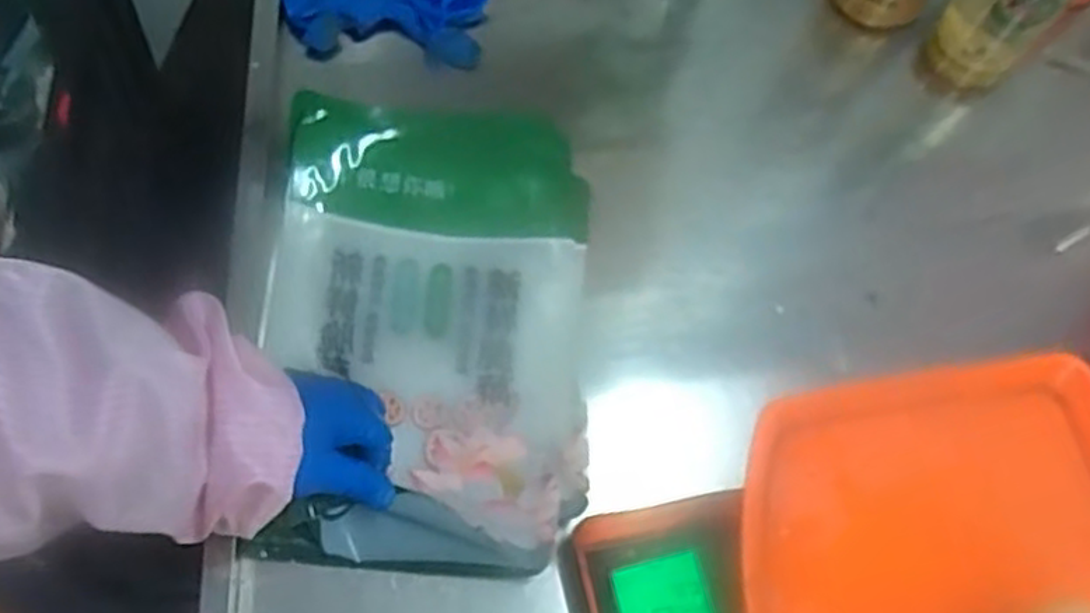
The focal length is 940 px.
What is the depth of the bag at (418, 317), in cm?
61.7
